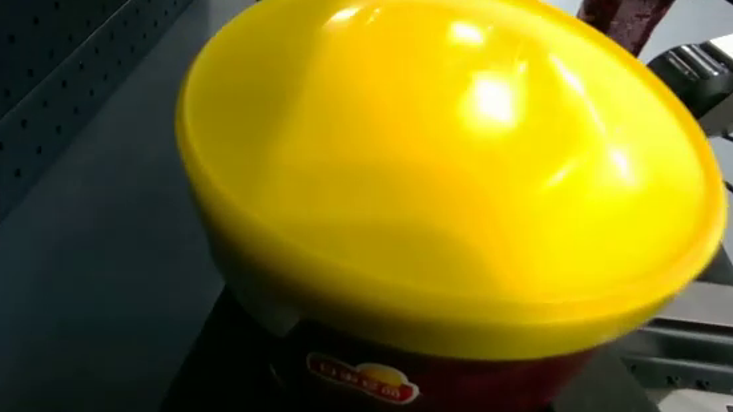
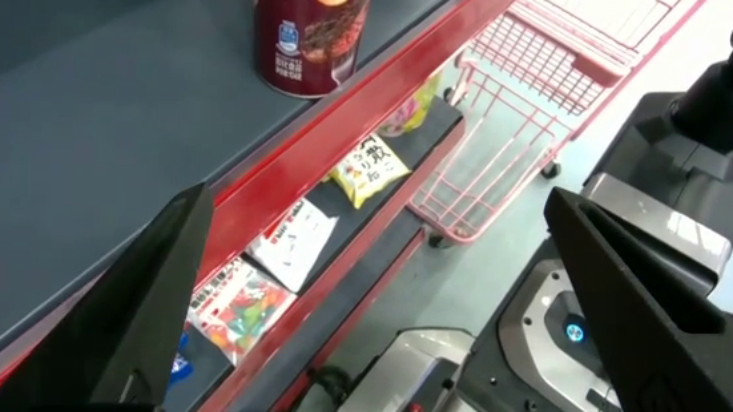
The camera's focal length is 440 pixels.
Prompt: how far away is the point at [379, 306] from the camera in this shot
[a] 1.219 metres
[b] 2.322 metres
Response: a

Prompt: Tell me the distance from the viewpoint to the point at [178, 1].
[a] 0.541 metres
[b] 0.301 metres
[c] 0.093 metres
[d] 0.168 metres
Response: b

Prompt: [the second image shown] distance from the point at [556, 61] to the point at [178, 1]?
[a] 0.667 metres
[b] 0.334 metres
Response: a

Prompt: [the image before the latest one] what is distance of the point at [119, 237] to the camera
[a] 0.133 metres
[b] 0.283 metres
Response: b

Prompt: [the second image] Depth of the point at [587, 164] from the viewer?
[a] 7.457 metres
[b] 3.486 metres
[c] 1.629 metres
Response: c

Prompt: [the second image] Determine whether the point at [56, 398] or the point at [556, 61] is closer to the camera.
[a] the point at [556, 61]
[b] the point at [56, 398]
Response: b

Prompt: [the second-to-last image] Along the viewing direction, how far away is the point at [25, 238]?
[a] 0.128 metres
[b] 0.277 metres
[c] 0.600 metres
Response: b

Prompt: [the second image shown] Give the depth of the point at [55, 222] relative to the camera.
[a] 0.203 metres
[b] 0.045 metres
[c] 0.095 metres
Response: a

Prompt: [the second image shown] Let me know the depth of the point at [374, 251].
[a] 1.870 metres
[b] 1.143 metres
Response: b

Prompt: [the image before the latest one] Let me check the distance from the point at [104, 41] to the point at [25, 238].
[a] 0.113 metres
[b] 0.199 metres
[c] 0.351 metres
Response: b

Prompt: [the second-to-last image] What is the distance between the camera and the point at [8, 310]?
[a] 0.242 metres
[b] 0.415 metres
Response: a

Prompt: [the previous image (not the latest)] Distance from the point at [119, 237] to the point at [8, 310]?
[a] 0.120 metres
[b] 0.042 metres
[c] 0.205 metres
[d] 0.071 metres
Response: d

